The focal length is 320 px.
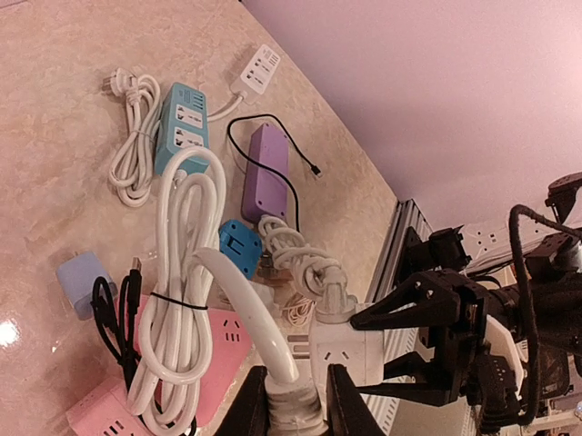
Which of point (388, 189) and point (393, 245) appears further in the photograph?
point (388, 189)

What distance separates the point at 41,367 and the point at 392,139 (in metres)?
0.806

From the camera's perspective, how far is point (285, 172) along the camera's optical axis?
47.5 cm

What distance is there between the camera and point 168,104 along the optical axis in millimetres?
354

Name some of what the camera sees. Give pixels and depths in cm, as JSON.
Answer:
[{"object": "purple strip", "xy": [265, 193], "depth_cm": 42.0}, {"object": "teal strip", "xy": [186, 123], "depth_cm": 35.3}, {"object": "white cube socket", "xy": [350, 349], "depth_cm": 22.7}, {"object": "white plug", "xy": [293, 403], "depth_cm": 8.0}, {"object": "blue adapter", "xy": [241, 246], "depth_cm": 37.3}]

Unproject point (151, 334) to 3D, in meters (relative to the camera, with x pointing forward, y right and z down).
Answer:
(0.163, -0.080, 0.066)

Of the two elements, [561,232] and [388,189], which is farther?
[388,189]

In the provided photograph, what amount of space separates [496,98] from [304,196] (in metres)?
0.507

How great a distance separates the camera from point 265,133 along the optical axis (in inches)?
18.61

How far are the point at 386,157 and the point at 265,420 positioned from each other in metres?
0.794

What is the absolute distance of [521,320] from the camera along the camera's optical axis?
0.707ft

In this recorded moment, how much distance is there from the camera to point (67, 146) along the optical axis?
10.84 inches

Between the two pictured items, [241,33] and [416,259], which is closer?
[241,33]

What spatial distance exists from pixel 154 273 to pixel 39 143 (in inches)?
7.33

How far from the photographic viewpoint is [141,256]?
299mm

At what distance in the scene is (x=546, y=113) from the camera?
548mm

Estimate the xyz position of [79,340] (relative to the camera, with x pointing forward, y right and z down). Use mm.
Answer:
(226, -187, 107)

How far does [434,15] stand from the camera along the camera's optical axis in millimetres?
555
